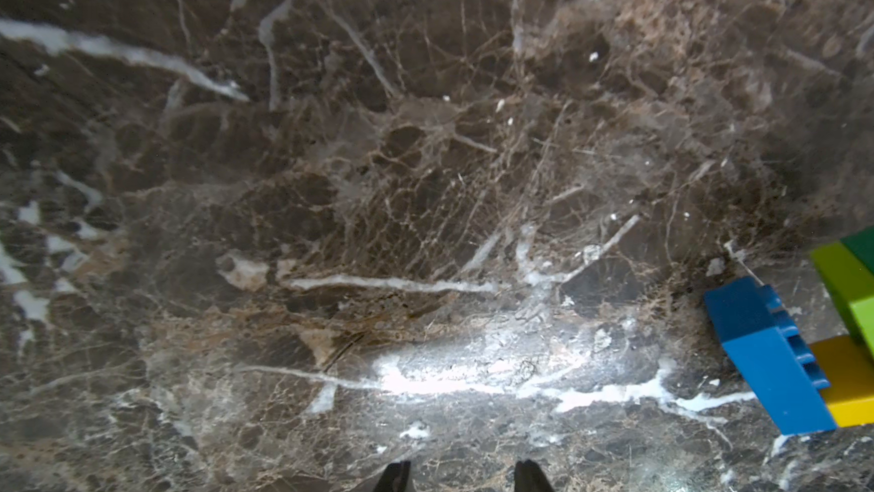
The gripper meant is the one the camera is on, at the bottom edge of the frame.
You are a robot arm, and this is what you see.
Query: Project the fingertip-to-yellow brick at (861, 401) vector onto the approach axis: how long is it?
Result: 3.6 centimeters along the approach axis.
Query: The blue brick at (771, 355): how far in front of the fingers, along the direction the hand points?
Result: That'd be 4.6 centimeters.
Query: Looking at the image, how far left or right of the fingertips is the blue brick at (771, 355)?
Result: Something like 12.4 centimeters right.
